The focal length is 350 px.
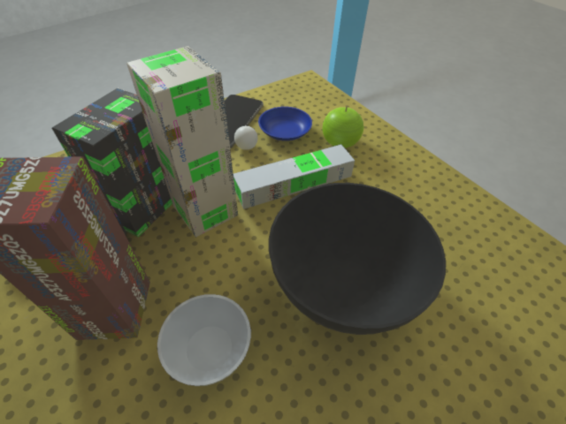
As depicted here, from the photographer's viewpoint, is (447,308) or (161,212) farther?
(161,212)

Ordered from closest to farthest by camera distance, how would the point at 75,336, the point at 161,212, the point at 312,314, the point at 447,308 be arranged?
the point at 312,314, the point at 75,336, the point at 447,308, the point at 161,212

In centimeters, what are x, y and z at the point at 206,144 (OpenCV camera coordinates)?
(-8.5, -7.5, 39.0)

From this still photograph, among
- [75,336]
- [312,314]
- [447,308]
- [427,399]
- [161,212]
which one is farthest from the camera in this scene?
[161,212]

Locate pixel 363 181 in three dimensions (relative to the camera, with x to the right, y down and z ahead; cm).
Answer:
(12.8, -4.9, 56.1)

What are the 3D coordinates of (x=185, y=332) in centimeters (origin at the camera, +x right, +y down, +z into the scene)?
(-10.7, 13.3, 38.5)

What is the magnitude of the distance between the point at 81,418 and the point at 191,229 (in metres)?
0.236

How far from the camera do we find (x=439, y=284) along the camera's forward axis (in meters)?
0.349

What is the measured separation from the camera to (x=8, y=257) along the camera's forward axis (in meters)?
0.263

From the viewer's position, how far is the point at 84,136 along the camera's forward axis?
370 millimetres

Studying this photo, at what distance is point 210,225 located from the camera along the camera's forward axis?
484 mm

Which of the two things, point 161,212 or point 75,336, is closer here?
point 75,336

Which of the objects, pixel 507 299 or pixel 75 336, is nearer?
pixel 75 336

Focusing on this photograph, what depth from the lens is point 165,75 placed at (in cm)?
33.7

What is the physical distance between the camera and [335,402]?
0.351 meters

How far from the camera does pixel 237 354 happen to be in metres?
0.367

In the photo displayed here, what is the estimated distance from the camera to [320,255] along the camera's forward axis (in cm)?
45.9

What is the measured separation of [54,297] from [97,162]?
0.148 m

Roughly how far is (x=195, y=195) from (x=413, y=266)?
0.910ft

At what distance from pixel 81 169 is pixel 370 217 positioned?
0.331 metres

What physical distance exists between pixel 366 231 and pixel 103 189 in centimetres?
33.7

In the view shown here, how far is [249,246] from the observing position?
47.4 centimetres

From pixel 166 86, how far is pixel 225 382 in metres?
0.299
